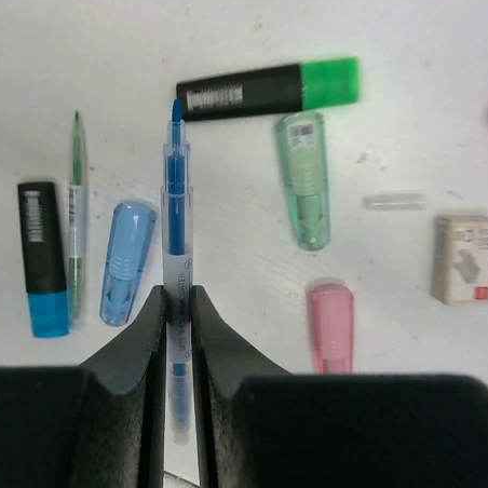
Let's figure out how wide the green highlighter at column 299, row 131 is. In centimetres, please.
2.5

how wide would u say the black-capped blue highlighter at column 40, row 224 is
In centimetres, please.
2.5

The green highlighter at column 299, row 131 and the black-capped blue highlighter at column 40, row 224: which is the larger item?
black-capped blue highlighter

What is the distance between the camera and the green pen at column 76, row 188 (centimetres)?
26.9

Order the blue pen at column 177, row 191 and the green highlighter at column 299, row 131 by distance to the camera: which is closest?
blue pen

